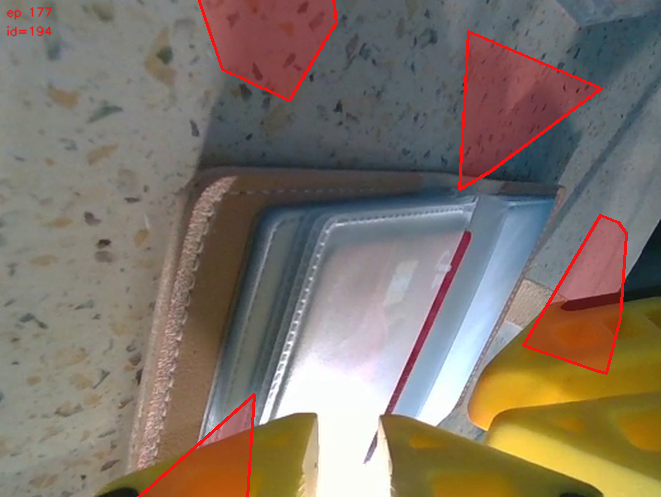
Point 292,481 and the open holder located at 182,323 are 3 centimetres apart.
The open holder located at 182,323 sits 7 centimetres from the camera.
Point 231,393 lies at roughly 8 centimetres from the camera.
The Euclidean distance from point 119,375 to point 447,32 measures 8 centimetres.
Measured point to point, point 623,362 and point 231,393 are 9 centimetres apart.
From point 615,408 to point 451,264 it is 5 centimetres.
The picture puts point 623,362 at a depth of 11 centimetres.
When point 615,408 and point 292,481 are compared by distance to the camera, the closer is point 292,481.
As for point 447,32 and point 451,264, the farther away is point 451,264.
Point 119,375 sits 8 centimetres from the camera.
